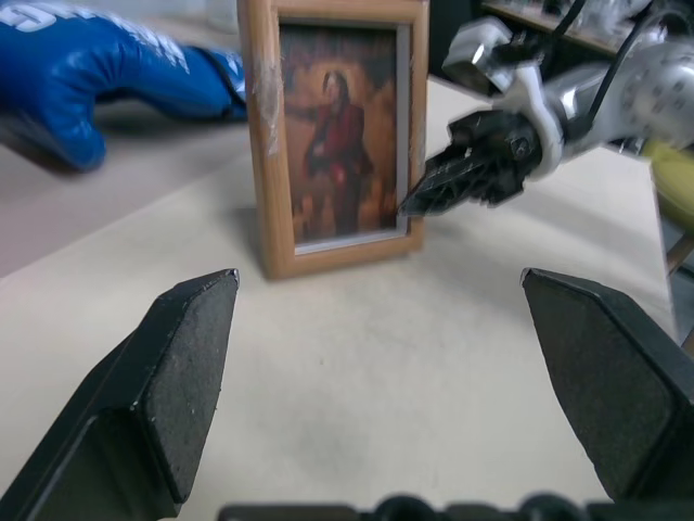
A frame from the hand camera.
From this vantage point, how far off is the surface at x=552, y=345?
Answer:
90 mm
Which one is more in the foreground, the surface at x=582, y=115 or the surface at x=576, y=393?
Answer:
the surface at x=576, y=393
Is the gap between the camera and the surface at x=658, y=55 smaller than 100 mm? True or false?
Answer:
false
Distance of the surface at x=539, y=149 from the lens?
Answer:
284 mm
